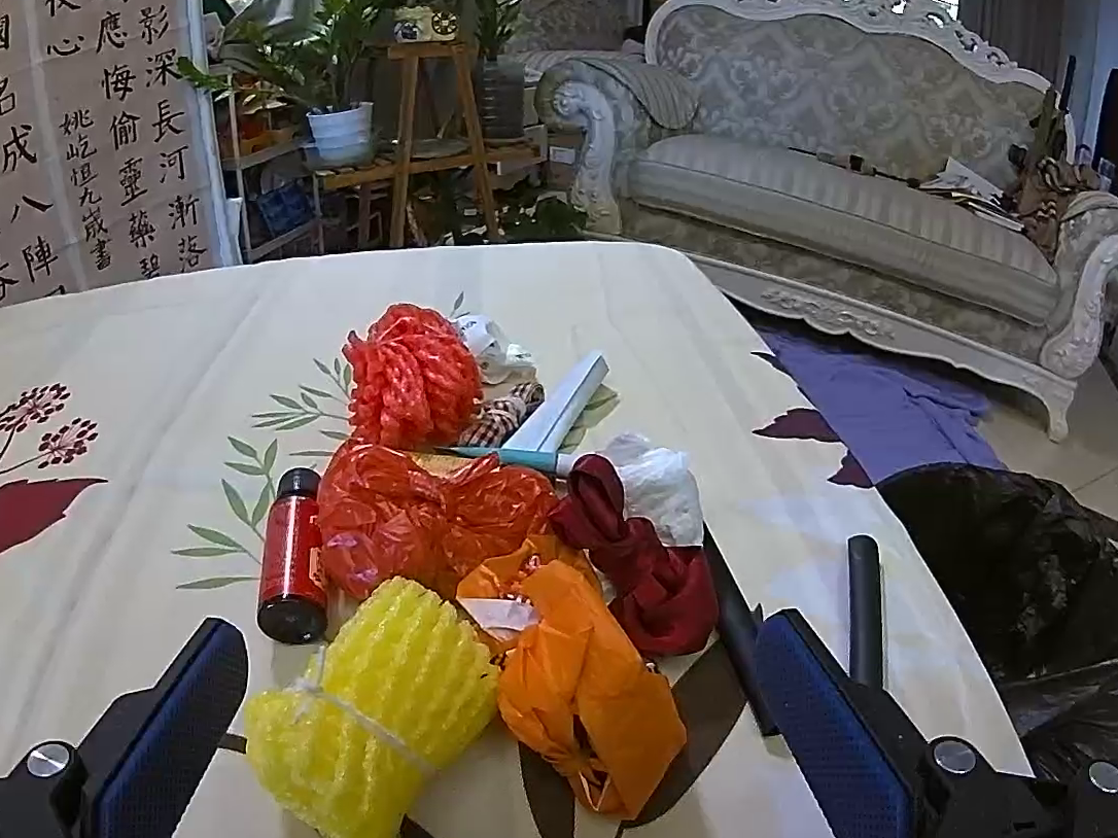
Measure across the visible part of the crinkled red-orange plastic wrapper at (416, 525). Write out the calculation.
Real size ≈ 6.8 cm
Opposite edges: (319, 515), (527, 537)
Size in the image = sqrt((527 - 319)^2 + (537 - 515)^2) = 209 px
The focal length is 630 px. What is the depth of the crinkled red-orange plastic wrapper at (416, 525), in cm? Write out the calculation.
Depth = focal length * real size / size in the image = 630 * 6.8 / 209 = 20.5 cm
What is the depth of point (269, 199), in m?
1.474
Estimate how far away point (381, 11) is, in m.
1.164
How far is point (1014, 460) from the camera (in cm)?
122.6
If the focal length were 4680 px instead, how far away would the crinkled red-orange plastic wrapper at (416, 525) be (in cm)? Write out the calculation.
Depth = focal length * real size / size in the image = 4680 * 6.8 / 209 = 152.3 cm
